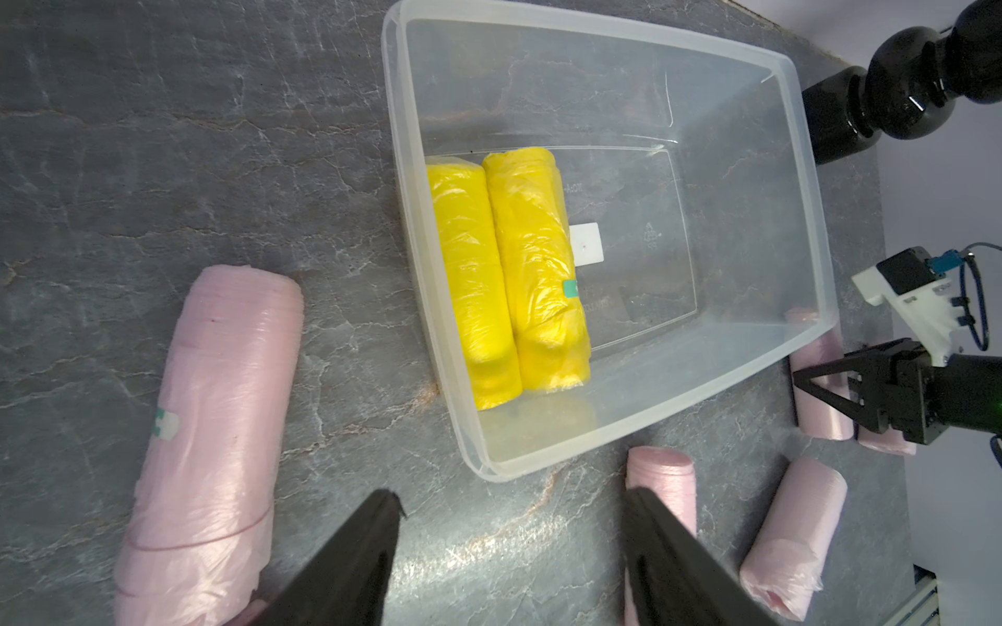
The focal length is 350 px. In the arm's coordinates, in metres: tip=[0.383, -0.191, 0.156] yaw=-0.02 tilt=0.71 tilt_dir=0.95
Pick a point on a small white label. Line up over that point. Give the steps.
Small white label: pixel (585, 244)
Spot straight below the gripper: (405, 417)
Gap right in the picture ≈ 0.137 m
Gap up in the picture ≈ 0.117 m
Picture right, in the arm's axes = (cos(yaw), sin(yaw)) = (cos(-0.02), sin(-0.02)) = (1.000, -0.020)
Picture up, in the arm's axes = (-sin(yaw), cos(yaw)) = (0.020, 1.000)
Move = gap right * picture right + gap up * picture up = 0.137 * (1.000, -0.020) + 0.117 * (0.020, 1.000) = (0.139, 0.114) m
Target = tip + move = (0.383, -0.191) + (0.139, 0.114) = (0.522, -0.077) m
Length of the move = sqrt(0.139^2 + 0.114^2) = 0.180 m
Lined up before moving (within 0.02 m)? 0.180 >= 0.02, so no
